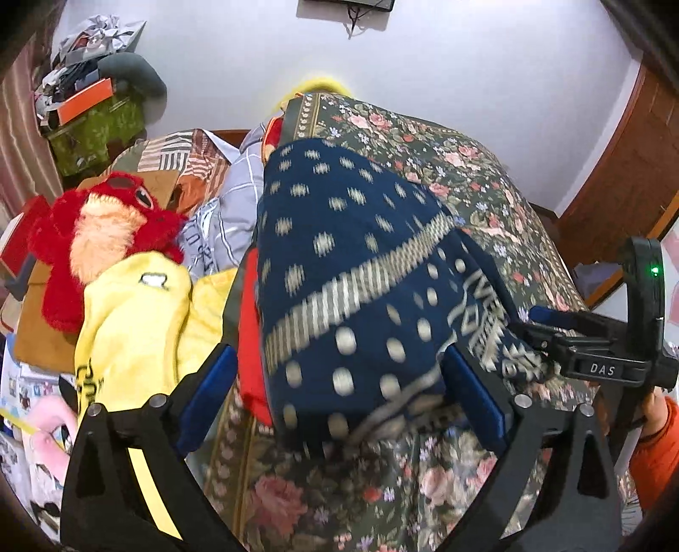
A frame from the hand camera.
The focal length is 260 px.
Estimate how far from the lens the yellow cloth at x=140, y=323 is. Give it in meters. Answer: About 0.20 meters from the camera.
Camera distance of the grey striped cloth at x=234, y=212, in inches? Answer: Roughly 15 inches from the viewpoint.
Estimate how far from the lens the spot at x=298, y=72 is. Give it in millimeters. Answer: It's about 981 millimeters away.
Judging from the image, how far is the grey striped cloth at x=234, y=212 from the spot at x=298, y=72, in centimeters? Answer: About 107 centimeters apart.
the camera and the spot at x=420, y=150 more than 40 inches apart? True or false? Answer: false
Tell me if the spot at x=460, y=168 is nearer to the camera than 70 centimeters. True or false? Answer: true
